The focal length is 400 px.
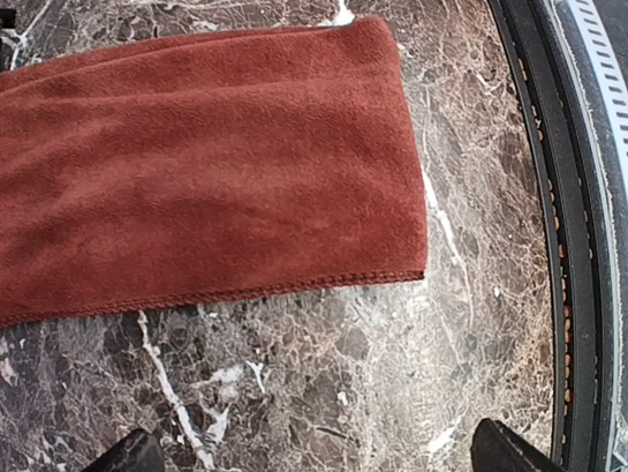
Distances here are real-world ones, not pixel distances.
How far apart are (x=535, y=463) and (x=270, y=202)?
0.489 ft

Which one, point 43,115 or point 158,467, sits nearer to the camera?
point 158,467

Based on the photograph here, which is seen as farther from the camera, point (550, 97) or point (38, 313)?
point (550, 97)

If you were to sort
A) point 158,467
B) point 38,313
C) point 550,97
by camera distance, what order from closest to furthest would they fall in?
point 158,467
point 38,313
point 550,97

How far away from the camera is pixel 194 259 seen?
18.0 cm

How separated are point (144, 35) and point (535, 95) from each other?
25.6 cm

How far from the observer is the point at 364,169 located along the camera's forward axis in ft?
0.609

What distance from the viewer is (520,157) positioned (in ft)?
0.728

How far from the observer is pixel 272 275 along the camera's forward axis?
181 mm

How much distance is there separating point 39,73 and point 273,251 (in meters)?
0.183

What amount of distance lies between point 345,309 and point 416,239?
0.051 m

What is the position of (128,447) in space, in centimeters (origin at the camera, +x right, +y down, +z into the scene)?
(-4.4, 5.0, 7.7)

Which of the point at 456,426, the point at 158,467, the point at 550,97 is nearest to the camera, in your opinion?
the point at 158,467

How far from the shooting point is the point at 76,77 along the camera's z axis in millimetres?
185

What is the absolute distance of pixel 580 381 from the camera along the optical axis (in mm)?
210

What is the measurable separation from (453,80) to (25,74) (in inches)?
10.56

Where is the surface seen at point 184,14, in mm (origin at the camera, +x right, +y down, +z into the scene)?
(-79, -137, 209)

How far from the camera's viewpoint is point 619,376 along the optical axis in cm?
21.0

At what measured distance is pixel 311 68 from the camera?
19.8cm

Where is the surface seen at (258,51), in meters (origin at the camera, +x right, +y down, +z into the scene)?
(-0.030, -0.099, 0.196)

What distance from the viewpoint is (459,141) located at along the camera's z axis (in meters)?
0.218

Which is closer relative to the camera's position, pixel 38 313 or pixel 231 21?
pixel 38 313

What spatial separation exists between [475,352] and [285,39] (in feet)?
0.666
